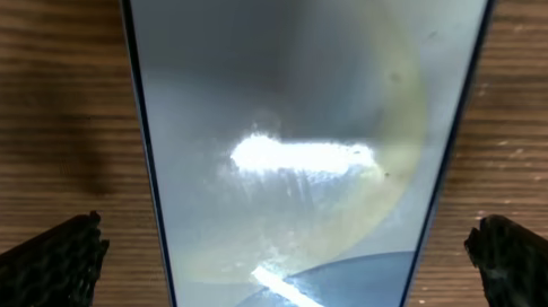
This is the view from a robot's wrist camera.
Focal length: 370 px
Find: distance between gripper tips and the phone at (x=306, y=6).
Approx. 2.3 in
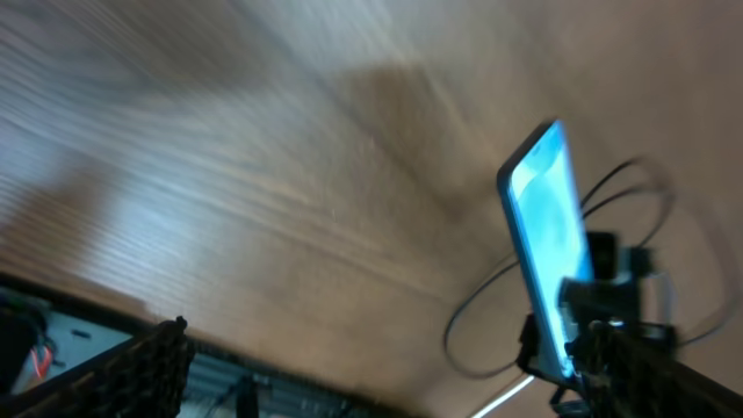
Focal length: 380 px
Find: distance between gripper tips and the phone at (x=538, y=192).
Approx. 6.1 in
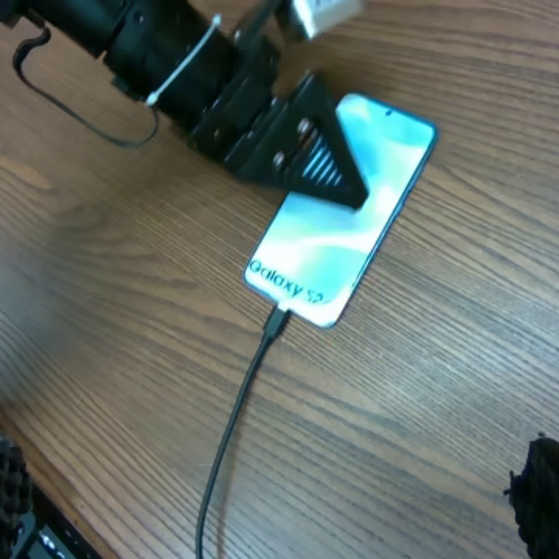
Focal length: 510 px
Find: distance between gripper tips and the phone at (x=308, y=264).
Approx. 10.5 in
